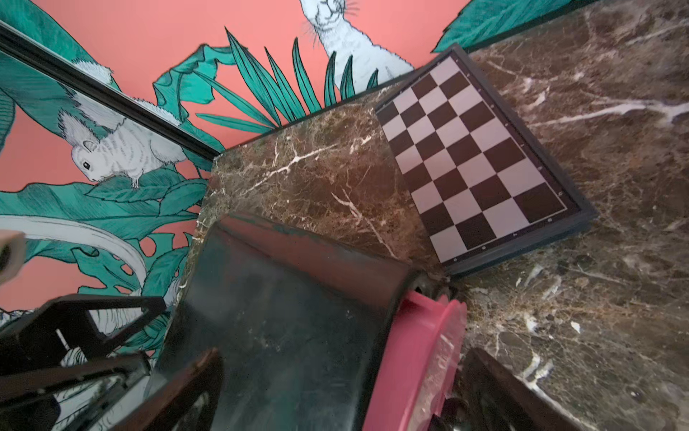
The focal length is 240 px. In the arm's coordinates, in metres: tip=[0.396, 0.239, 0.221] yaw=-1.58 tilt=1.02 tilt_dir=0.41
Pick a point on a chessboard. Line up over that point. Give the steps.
Chessboard: pixel (496, 198)
Where the gripper would land: (453, 349)
Error right in the image ≈ 0.070 m
Error up in the image ≈ 0.125 m
Image right, in the arm's axes = (cos(yaw), sin(yaw)) = (cos(-1.58), sin(-1.58)) = (-0.009, -1.000)
Image up, in the arm's axes = (-sin(yaw), cos(yaw)) = (1.000, -0.009)
Move = error right × image right + error up × image up = 0.070 × (-0.009, -1.000) + 0.125 × (1.000, -0.009) = (0.124, -0.071) m
New position = tip + move = (0.396, 0.239) + (0.124, -0.071) = (0.520, 0.168) m
Length of the move = √(0.124² + (-0.071)²) = 0.143 m
Lined up before the move (within 0.02 m)? 0.143 ≥ 0.02, so no
